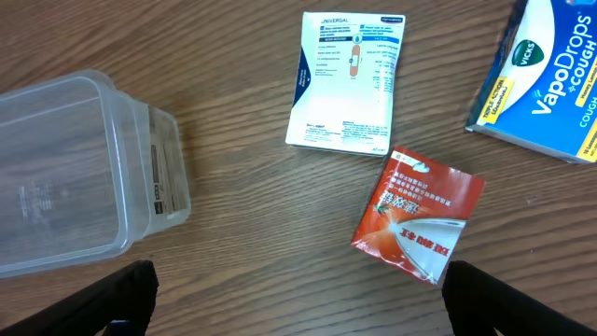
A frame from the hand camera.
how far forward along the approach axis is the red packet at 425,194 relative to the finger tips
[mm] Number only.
128
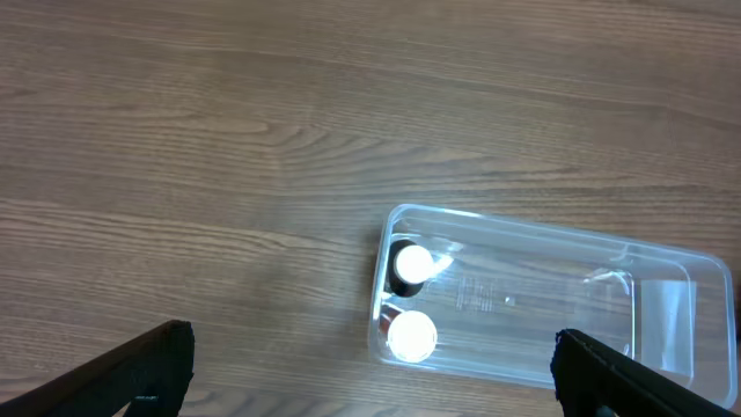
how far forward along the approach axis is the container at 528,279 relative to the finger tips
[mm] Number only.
272
